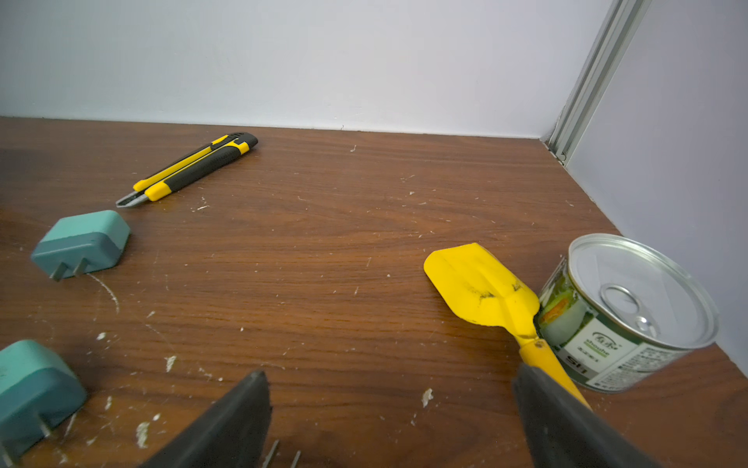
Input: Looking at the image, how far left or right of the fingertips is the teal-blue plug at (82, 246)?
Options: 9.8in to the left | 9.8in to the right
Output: 9.8in to the left
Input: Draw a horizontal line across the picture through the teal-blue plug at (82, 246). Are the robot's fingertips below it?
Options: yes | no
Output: yes
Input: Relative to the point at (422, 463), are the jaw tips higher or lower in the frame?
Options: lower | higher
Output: higher
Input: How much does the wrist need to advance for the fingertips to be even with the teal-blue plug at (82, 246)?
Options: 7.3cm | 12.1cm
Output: 12.1cm
